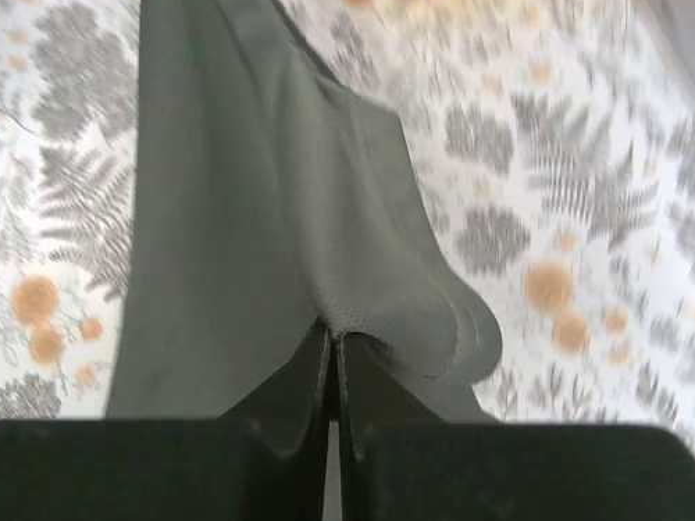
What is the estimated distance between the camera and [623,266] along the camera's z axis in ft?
1.470

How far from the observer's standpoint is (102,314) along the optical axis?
45.0 cm

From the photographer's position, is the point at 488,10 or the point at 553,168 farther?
the point at 488,10

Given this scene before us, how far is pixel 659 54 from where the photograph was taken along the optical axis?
0.486m

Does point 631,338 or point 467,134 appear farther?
point 467,134

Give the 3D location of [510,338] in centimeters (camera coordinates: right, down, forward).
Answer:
(13.0, 6.2, 43.8)

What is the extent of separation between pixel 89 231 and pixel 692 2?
55.9 centimetres

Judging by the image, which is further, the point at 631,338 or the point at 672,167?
the point at 672,167

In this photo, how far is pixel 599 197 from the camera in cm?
46.0

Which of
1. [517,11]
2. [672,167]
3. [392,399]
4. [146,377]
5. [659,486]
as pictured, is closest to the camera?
[659,486]

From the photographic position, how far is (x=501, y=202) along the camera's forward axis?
18.18 inches

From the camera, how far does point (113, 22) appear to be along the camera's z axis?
1.664 feet

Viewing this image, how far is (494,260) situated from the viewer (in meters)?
0.452

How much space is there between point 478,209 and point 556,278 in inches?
3.34

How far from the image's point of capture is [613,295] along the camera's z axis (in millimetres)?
443

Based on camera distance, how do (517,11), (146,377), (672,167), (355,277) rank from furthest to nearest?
(517,11) → (672,167) → (146,377) → (355,277)

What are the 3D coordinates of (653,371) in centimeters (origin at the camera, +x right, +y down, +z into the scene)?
(24.1, 8.8, 43.0)

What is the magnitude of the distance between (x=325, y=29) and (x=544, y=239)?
271mm

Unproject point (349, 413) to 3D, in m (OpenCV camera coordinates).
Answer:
(0.000, 0.023, 0.083)

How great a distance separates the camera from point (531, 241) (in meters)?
0.454

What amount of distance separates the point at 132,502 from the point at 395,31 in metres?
0.520

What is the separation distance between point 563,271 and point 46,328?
0.430 meters

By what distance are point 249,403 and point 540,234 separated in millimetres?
410
